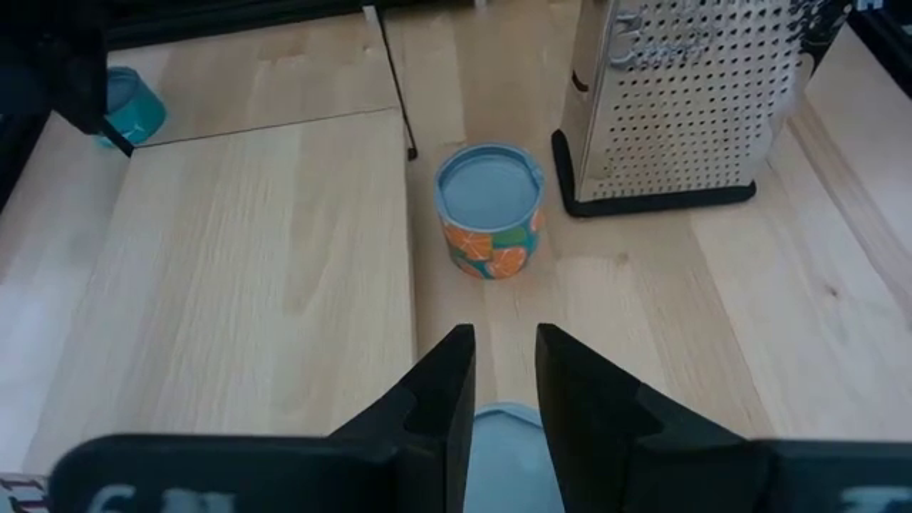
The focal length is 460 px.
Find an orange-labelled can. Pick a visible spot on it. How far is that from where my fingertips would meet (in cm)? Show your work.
Where the fingertips would meet: at (503, 342), depth ≈ 11.0 cm
Orange-labelled can: at (489, 214), depth ≈ 26.4 cm
Ahead = object depth - fingertip depth = 26.4 - 11.0 = 15.4 cm
Right of the fingertips ≈ 0.6 cm
Down from the fingertips ≈ -4.6 cm
Distance = √(ahead² + right² + down²) = √(15.4² + 0.6² + (-4.6)²) = 16.1 cm
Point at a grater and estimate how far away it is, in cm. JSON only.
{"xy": [684, 99], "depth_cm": 24.4}
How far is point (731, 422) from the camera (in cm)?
24.3
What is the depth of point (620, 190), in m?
0.303
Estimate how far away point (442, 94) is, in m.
0.391
